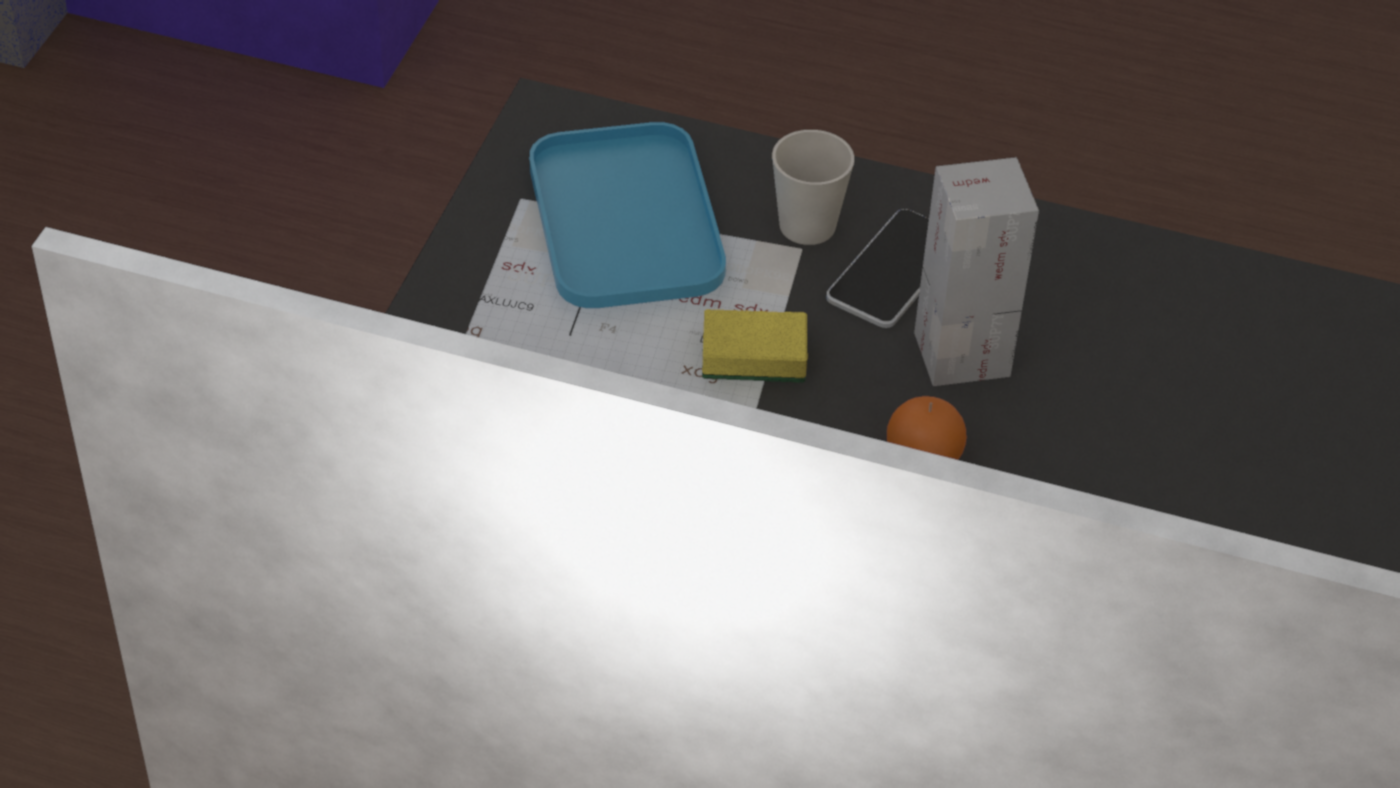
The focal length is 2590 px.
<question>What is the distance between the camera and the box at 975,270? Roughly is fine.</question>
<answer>I'd estimate 2.4 m.</answer>
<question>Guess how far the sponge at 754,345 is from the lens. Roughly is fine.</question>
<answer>Looks like 2.5 m.</answer>
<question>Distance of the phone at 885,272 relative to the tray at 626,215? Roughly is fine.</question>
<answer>Straight line: 0.3 m.</answer>
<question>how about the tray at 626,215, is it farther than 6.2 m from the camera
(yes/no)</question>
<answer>No.</answer>
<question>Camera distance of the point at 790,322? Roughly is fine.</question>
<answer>Somewhere near 2.5 m.</answer>
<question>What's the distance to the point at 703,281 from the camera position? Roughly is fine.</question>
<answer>I'd estimate 2.5 m.</answer>
